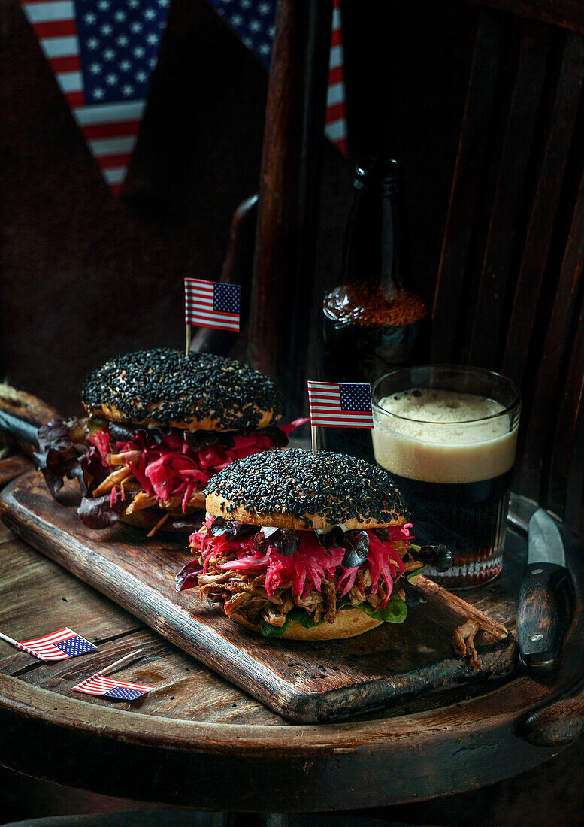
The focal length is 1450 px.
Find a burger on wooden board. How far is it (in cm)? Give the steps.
Pixel: (307, 547)
Opposite edges: (191, 535), (449, 562)
Apparent span = √((449 − 191)² + (562 − 535)²) = 259 px
Physical span ≈ 12.5 cm
Distance = focal length × physical span / apparent span = 1450 × 12.5 / 259 = 70.0 cm
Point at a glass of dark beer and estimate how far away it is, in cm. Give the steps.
Pixel: (451, 459)
Opposite edges: (431, 366), (477, 585)
Apparent span = √((477 − 431)² + (585 − 366)²) = 224 px
Physical span ≈ 11.9 cm
Distance = focal length × physical span / apparent span = 1450 × 11.9 / 224 = 77.0 cm
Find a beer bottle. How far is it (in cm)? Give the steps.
Pixel: (373, 295)
Opposite edges: (358, 455), (385, 158)
Apparent span = √((385 − 358)² + (455 − 158)²) = 298 px
Physical span ≈ 16.8 cm
Distance = focal length × physical span / apparent span = 1450 × 16.8 / 298 = 81.7 cm
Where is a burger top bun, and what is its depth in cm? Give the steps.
Pixel: (182, 392)
Opposite edges: (84, 386), (282, 398)
Apparent span = √((282 − 84)² + (398 − 386)²) = 198 px
Physical span ≈ 11.1 cm
Distance = focal length × physical span / apparent span = 1450 × 11.1 / 198 = 81.3 cm
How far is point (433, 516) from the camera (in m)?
0.772
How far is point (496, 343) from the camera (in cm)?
93.0
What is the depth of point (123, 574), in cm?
75.0
